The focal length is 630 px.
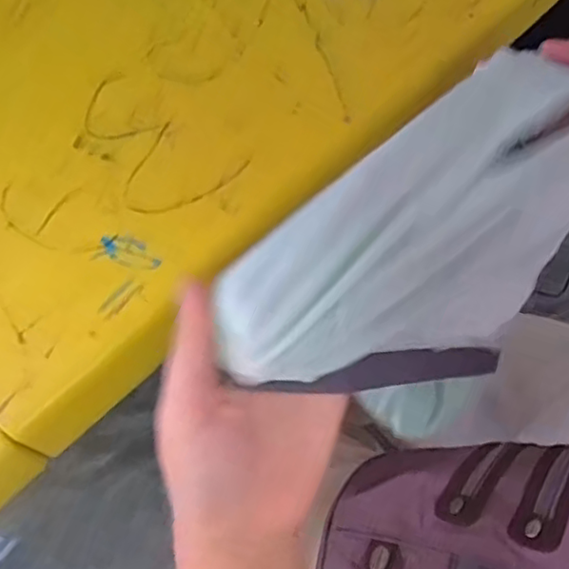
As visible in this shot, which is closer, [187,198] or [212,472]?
[212,472]

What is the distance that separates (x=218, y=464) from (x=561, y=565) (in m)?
0.187

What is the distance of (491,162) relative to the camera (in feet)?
0.904

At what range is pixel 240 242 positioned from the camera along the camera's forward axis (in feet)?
1.212

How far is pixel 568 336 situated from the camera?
1.763 feet

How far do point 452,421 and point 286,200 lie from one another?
8.38 inches

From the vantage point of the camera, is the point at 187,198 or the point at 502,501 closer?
the point at 502,501

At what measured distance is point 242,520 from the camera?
10.25 inches

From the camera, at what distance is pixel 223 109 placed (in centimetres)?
41.9

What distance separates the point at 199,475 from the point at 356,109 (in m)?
0.249

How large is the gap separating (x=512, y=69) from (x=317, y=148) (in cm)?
12.7

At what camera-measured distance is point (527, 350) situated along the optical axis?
1.679 ft

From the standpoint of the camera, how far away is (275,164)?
1.282 feet

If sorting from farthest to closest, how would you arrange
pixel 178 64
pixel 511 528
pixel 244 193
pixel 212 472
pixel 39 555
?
pixel 39 555 > pixel 178 64 > pixel 244 193 > pixel 511 528 > pixel 212 472

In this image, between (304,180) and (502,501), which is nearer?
(502,501)

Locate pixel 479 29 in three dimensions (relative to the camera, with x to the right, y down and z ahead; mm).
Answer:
(130, -166, 420)

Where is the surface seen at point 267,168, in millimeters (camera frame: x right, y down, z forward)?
(-7, -67, 390)

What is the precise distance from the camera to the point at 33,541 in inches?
38.93

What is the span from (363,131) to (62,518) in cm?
84.0

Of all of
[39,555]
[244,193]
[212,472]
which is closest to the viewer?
[212,472]

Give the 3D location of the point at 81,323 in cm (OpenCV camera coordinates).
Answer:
(-10.7, 2.3, 36.0)

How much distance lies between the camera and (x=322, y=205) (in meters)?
0.262

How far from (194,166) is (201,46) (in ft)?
0.317
